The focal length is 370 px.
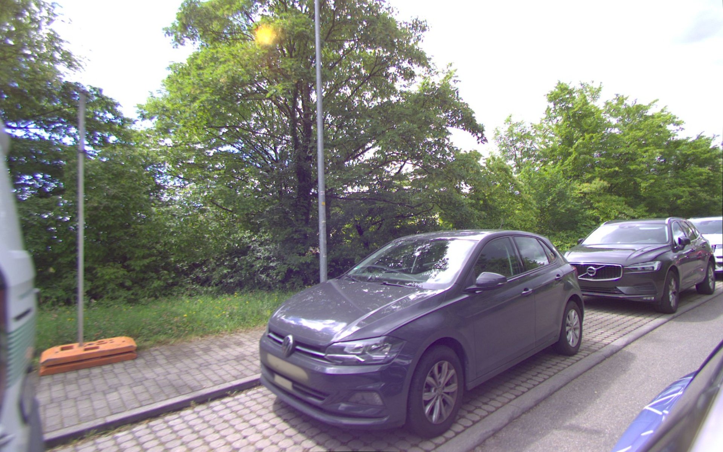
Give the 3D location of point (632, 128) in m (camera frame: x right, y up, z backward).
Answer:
(15.57, 5.07, -21.08)

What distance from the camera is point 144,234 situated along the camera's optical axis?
8.65 meters

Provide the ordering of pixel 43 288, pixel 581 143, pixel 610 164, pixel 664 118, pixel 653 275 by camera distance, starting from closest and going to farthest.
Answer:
pixel 653 275
pixel 43 288
pixel 581 143
pixel 610 164
pixel 664 118

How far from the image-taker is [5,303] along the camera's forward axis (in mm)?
7844

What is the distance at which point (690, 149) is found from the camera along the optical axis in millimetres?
21544

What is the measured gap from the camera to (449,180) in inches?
386

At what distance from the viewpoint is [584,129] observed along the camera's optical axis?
70.6ft

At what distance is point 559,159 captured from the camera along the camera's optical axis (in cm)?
2204

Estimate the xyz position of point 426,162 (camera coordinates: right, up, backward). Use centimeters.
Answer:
(156, 128, -840)

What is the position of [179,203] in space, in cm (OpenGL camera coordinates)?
(-428, 43, -903)

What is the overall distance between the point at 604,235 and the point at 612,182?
16217 millimetres

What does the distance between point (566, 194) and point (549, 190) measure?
91cm

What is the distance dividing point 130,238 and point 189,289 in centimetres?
233

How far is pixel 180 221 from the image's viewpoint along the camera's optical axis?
921cm

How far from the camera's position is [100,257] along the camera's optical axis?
9050 millimetres

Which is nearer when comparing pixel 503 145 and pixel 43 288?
pixel 43 288

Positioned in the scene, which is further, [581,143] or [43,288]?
[581,143]

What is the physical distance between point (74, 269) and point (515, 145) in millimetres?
20805

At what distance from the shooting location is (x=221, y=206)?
9951mm

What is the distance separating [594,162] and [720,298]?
18.6 m

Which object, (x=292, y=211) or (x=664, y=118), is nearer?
(x=292, y=211)

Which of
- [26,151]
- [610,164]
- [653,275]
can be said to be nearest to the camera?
[653,275]

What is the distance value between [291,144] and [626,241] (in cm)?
819
